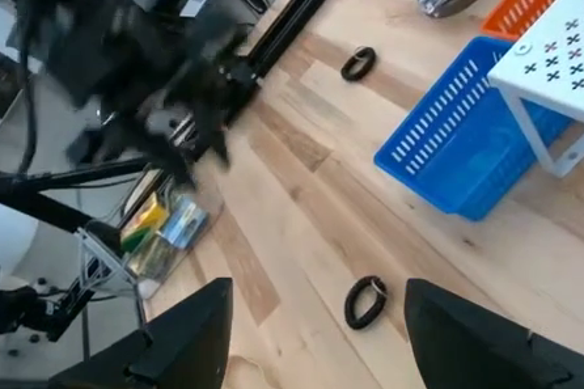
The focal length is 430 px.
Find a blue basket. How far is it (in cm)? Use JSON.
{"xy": [457, 155], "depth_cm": 42.7}
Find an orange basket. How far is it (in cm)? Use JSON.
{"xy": [502, 22], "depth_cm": 40.3}
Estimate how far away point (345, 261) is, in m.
0.469
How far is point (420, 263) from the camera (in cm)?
40.5
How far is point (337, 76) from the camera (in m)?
0.624
